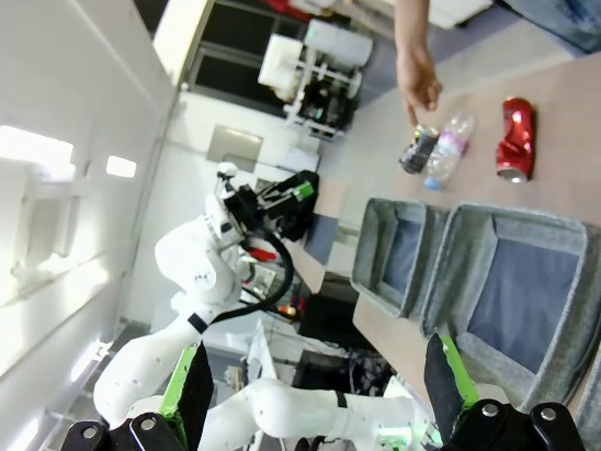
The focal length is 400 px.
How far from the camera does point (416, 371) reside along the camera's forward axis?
2.317 ft

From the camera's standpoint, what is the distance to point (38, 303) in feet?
8.05

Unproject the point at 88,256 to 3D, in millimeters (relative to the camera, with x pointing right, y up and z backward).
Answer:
(-1933, -266, -3329)

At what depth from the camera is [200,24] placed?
417.6 centimetres

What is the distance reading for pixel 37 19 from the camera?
1785mm

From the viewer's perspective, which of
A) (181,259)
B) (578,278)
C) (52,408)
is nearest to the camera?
(578,278)

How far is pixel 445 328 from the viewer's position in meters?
0.61

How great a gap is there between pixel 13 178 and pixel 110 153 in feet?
5.00

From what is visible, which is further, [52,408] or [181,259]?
[52,408]

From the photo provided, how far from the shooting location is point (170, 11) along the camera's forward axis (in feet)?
13.02

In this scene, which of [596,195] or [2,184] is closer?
[596,195]

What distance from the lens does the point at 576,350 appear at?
0.34m

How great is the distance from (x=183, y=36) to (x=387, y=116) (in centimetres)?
247.4

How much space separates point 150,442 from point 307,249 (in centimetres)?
215.4

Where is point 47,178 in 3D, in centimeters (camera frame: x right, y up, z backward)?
(-173.9, 34.6, -239.9)

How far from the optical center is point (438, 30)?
3040 millimetres

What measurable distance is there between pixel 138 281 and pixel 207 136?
1979 millimetres

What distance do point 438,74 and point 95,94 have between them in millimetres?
2722

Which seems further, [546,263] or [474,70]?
[474,70]

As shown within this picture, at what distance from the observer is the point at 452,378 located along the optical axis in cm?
10.2

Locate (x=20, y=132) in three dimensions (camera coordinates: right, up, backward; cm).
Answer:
(-165.0, 57.6, -194.3)

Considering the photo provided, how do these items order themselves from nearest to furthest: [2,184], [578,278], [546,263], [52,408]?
[578,278] < [546,263] < [2,184] < [52,408]

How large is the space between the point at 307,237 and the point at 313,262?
0.662 ft
